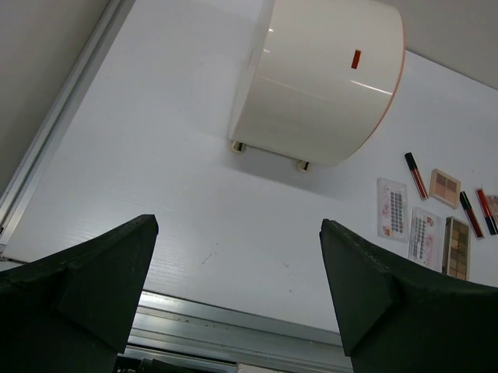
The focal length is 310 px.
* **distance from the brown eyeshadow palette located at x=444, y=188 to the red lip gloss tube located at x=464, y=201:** 54 mm
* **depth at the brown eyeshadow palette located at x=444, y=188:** 642 mm
